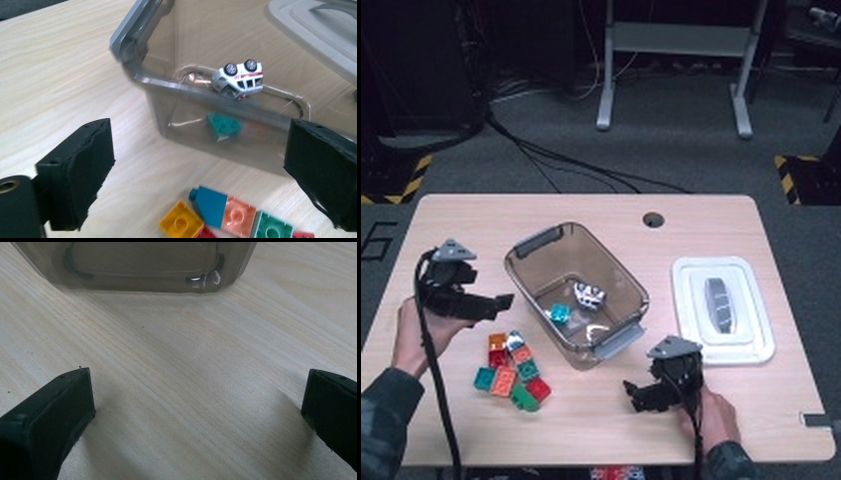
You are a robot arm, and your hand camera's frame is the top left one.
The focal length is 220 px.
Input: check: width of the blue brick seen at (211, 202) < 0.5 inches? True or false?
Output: False.
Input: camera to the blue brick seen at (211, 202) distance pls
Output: The camera is 8.0 inches from the blue brick seen at (211, 202).
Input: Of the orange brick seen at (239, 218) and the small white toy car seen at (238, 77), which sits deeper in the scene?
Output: It would be the small white toy car.
